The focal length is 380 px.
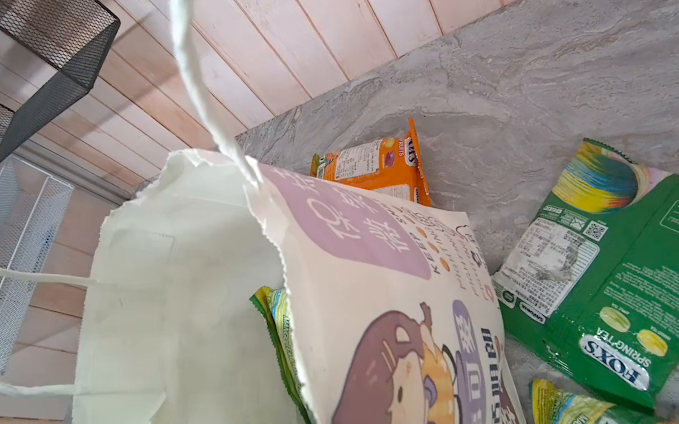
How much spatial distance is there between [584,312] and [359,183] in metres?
0.249

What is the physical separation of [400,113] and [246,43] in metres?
0.247

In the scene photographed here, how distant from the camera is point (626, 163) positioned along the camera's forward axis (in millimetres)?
309

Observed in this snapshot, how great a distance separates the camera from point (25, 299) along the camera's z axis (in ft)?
2.057

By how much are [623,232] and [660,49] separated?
18.0 centimetres

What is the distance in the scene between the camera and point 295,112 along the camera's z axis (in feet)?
2.099

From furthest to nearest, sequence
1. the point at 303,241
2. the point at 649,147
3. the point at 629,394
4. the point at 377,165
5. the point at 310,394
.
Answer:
1. the point at 377,165
2. the point at 649,147
3. the point at 629,394
4. the point at 303,241
5. the point at 310,394

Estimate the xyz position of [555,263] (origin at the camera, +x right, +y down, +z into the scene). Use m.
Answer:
(0.172, 0.039, 0.303)

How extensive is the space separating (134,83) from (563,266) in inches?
25.92

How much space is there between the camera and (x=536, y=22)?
1.440ft

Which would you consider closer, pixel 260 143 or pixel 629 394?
pixel 629 394

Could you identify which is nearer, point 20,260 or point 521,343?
point 521,343

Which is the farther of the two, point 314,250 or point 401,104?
point 401,104

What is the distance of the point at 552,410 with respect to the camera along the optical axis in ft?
0.887

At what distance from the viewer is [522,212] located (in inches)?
14.20

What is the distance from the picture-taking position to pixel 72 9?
1.704ft

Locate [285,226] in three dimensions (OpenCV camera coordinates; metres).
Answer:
(-0.017, 0.005, 0.114)

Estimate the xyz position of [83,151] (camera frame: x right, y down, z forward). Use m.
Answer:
(-0.545, -0.118, 0.787)

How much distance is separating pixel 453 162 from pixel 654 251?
0.196 metres

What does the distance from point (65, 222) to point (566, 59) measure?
878 millimetres

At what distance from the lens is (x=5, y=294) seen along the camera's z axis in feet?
1.996

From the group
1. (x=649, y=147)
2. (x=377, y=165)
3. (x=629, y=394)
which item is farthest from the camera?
(x=377, y=165)

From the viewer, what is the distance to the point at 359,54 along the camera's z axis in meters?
0.552
